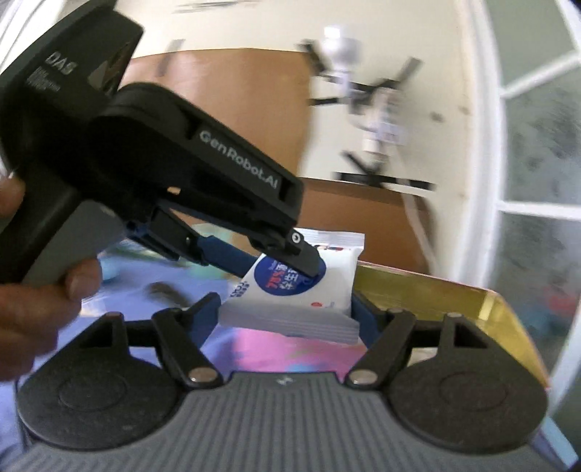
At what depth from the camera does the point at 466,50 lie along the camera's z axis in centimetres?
48.3

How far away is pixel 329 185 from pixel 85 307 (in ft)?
1.64

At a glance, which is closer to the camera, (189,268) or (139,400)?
(139,400)

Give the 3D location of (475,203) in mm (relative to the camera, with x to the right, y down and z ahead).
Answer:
(448, -70, 511)

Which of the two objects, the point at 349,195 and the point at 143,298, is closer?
the point at 143,298

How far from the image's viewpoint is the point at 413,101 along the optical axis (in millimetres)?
539

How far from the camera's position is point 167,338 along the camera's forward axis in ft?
0.23

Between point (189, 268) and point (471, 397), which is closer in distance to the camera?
point (471, 397)

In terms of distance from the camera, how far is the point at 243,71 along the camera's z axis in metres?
0.56

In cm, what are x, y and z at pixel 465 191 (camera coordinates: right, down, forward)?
(44.5, -10.1, 54.7)

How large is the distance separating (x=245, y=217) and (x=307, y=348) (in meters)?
0.14

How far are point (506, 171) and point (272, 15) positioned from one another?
69.4cm

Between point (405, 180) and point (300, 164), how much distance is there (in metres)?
0.24

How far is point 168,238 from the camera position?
0.16 meters

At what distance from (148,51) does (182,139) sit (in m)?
0.80

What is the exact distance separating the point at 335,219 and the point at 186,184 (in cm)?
48.4

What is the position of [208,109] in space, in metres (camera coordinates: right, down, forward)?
(-0.176, -0.295, 0.580)

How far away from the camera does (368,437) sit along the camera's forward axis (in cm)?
3.7

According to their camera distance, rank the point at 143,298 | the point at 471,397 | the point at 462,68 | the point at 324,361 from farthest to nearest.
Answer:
the point at 462,68, the point at 143,298, the point at 324,361, the point at 471,397

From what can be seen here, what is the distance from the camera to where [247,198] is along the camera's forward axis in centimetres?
9.8

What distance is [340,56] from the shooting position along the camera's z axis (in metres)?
0.45

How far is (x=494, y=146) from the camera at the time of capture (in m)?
0.47

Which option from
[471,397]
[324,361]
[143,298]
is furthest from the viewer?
[143,298]
